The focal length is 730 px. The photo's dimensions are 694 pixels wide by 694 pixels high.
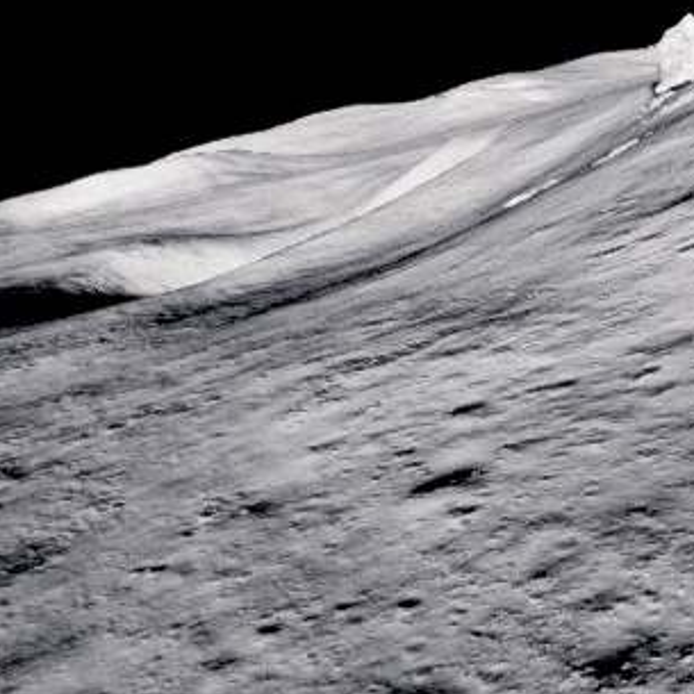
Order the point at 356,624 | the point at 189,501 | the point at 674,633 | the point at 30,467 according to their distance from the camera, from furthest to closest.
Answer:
the point at 30,467, the point at 189,501, the point at 356,624, the point at 674,633

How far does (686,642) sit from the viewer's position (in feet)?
26.5

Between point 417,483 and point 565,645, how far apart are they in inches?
231

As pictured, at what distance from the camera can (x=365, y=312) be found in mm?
31454

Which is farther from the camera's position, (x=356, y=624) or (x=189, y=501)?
(x=189, y=501)

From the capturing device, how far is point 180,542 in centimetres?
1679

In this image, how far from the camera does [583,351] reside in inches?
666

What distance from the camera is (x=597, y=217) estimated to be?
2763 cm

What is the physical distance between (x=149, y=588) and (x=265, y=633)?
4.00 m

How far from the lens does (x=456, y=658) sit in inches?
382

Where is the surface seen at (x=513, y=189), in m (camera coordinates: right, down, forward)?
(14.76, -13.92, 61.92)

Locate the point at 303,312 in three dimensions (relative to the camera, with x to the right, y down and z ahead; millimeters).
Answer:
(-1978, -1923, 39175)

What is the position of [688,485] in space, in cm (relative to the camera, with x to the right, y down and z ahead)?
(517, 211, 1054)

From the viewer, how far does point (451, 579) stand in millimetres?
11285

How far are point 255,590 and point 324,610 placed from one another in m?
1.90

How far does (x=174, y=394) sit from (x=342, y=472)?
1569 cm

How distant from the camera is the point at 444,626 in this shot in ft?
34.0

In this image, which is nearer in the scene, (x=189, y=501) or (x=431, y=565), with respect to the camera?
(x=431, y=565)

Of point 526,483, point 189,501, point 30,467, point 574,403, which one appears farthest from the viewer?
point 30,467

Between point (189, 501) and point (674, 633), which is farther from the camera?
point (189, 501)

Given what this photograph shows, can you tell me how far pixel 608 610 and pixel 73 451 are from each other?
22.3 m

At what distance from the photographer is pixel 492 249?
31.5 m

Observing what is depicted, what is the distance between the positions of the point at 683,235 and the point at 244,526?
1496cm
